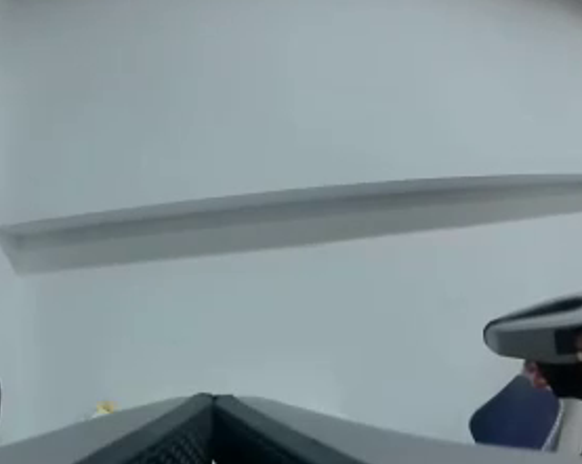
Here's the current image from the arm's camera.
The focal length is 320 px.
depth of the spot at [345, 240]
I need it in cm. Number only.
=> 115.5
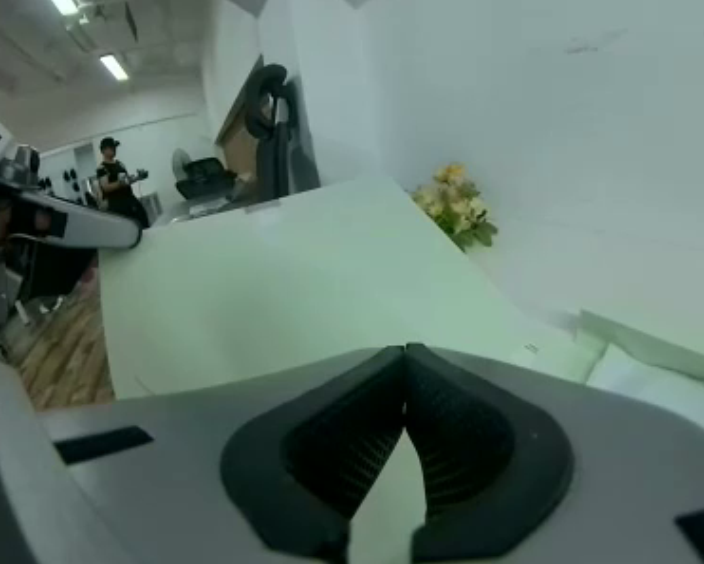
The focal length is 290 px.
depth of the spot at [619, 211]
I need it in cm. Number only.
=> 29.9
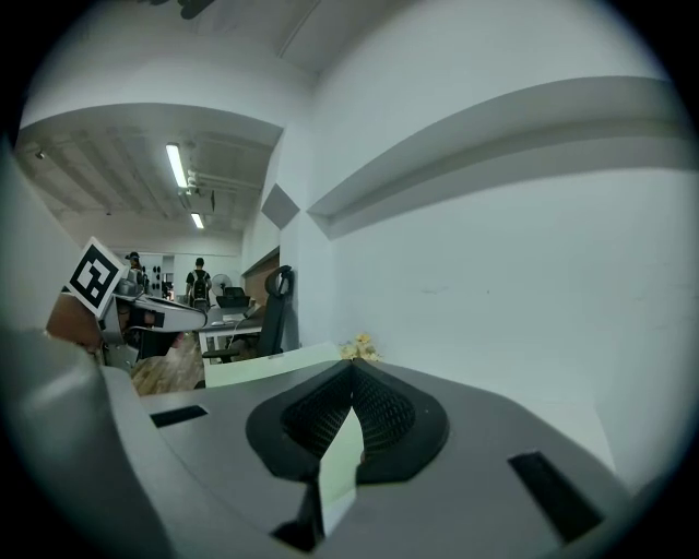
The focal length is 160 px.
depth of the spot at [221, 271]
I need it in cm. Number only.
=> 488.6
